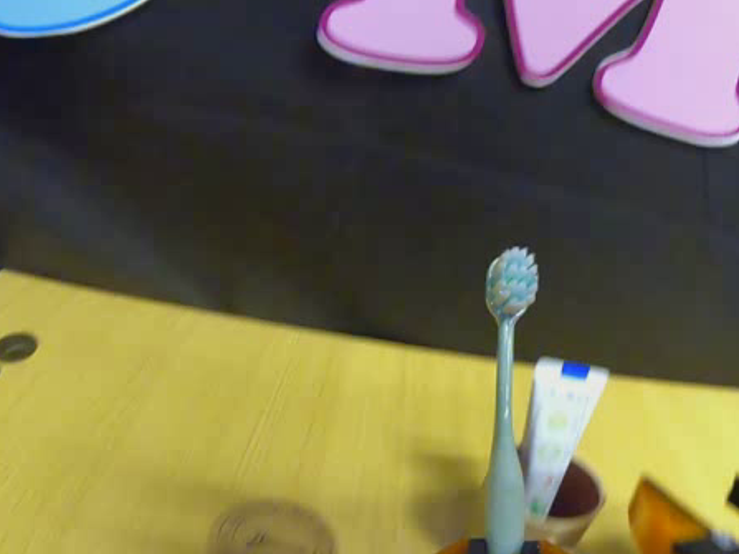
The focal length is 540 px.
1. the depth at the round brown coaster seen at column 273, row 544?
About 32.6cm
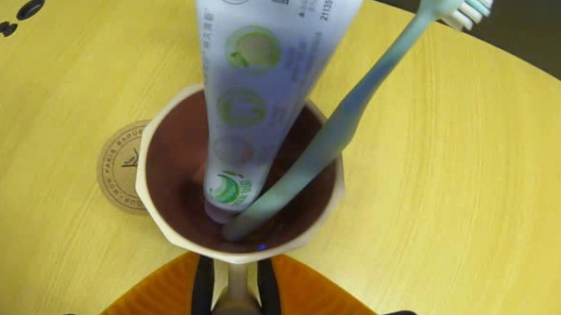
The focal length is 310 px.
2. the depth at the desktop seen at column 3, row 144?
About 23.3cm
